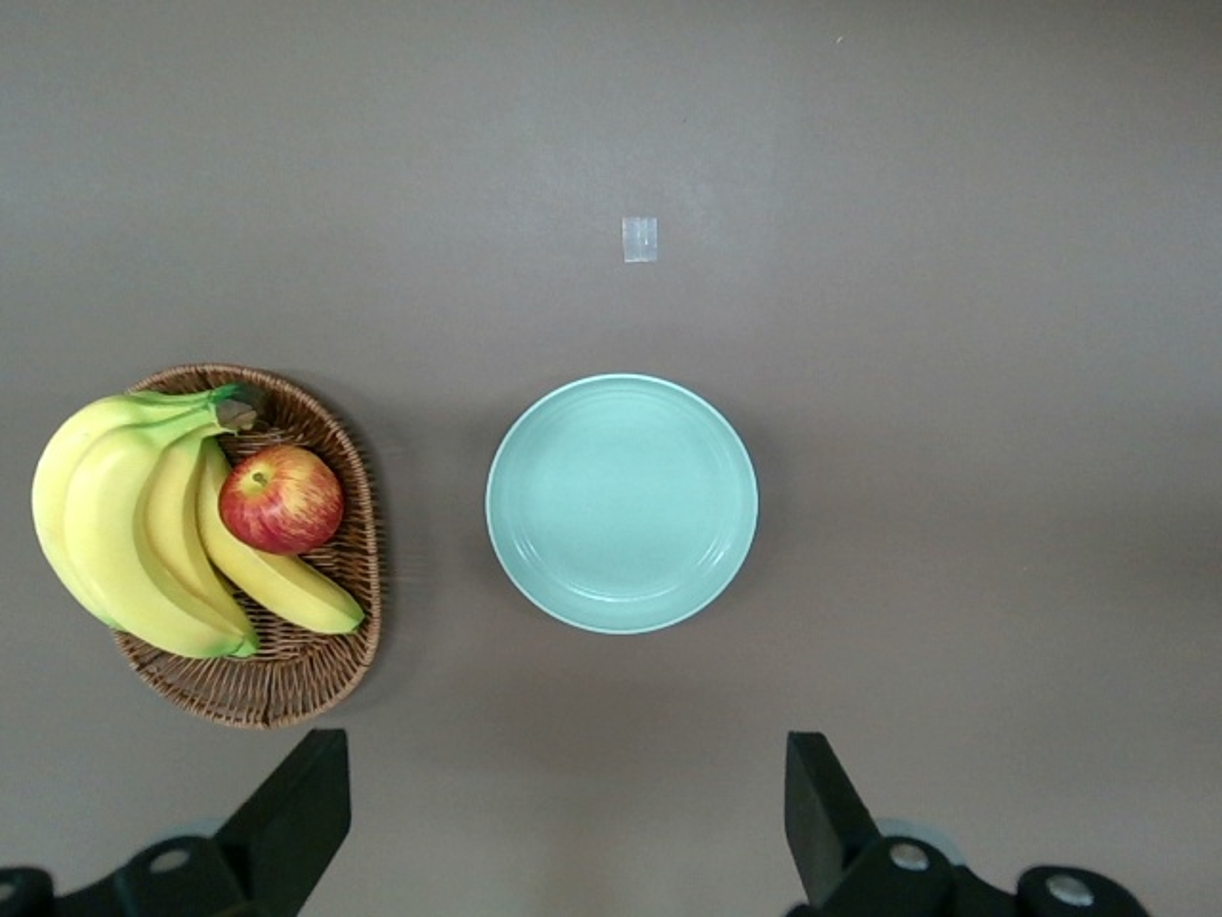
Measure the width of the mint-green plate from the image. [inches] 7.8 in.
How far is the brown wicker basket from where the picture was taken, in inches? 22.8 in.
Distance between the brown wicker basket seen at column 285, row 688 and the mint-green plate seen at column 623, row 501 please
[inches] 12.0 in.
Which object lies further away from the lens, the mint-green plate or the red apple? The mint-green plate.
